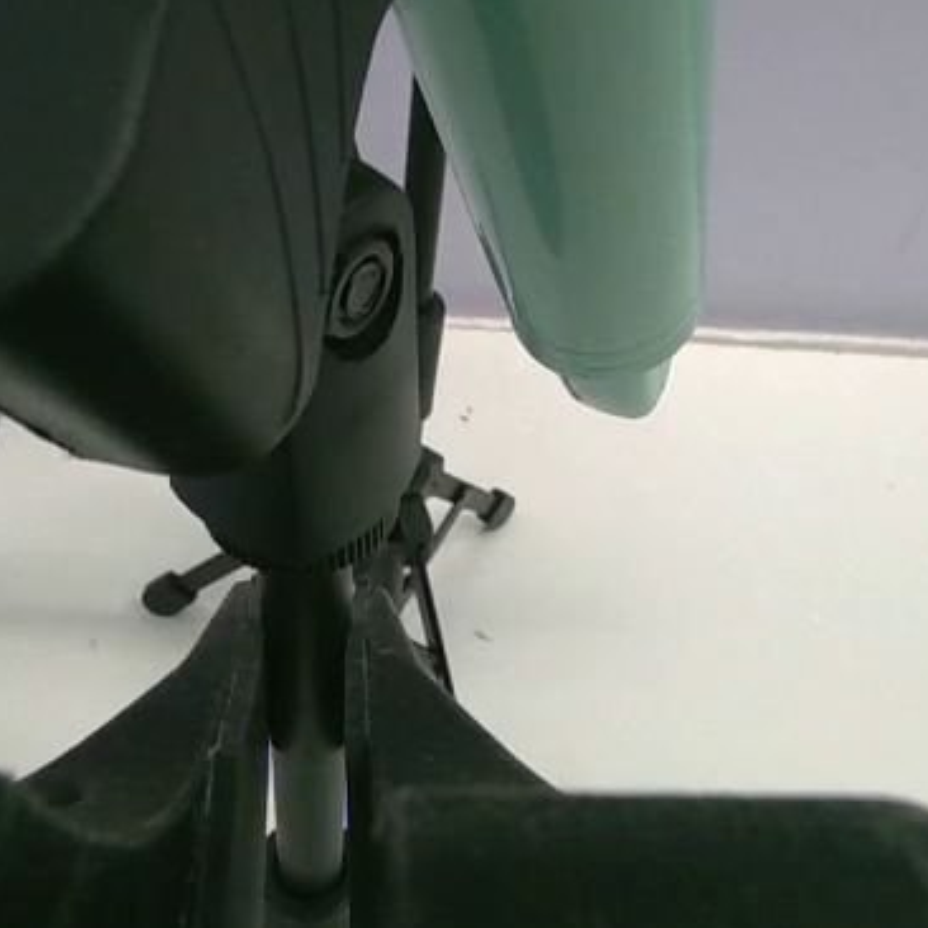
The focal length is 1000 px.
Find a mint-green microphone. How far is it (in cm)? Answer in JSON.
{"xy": [559, 34], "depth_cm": 9.6}
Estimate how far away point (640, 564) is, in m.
0.433
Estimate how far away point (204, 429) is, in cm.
6.2
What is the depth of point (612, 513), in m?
0.452
